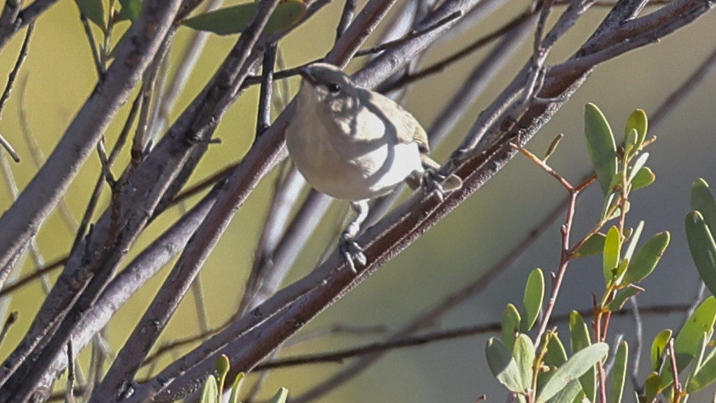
- Can you see whether the green leaf at 247,16 or the bird at 357,147 is farther from the camera?
Options: the bird | the green leaf
- the bird
- Can you see whether the spot at 83,260 or the spot at 338,165 is farther from the camera?
Options: the spot at 338,165 | the spot at 83,260
- the spot at 338,165
- How far is the bird at 357,147 located from the green leaf at 247,16?
Options: 12.5 cm | 18.2 cm
- 18.2 cm
